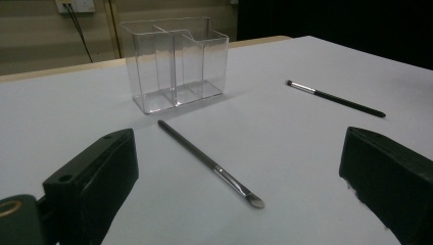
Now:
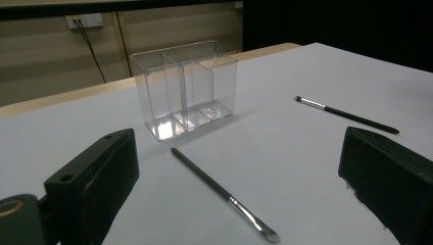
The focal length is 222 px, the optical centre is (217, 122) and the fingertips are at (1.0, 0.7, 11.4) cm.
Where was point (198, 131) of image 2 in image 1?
[187, 106]
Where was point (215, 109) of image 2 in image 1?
[205, 88]
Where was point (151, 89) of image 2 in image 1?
[140, 66]
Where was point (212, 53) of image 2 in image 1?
[204, 33]
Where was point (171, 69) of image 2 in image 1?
[161, 46]
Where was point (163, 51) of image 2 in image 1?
[154, 23]
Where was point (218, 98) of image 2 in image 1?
[208, 79]
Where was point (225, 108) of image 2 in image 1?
[215, 88]
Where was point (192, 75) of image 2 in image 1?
[183, 55]
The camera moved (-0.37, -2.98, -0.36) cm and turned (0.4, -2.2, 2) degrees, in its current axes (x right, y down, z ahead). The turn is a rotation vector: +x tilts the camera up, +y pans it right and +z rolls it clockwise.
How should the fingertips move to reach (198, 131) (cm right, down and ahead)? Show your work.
Same point in image 1: (187, 106)
Lens distortion: small
Without the rotation = (187, 106) rotated by (-0.4, 2.2, -2) degrees = (195, 109)
Parallax in y = 109 - 131 = -22 px
Pixels from centre = 109 - 122 = -13 px
Depth = (focal length * move down - pixels from centre * move ahead) / parallax = (222 * (-2.98) - (-13) * (-0.36)) / (-22) = (-661.56 - 4.68) / (-22) = -666.24 / (-22) = 30.3 cm
Right of the camera = (x - centre x) * depth / focal length = (198 - 217) * 30.3 / 222 = -2.6 cm
Down from the camera = (y - centre y) * depth / focal length = (131 - 122) * 30.3 / 222 = 1.2 cm
Offset = (right, down, depth) - fingertips = (-2.6, 1.2, 30.3) - (1.0, 0.7, 11.4) = (-3.6, 0.5, 18.9) cm
Would the fingertips close on that exact spot? no
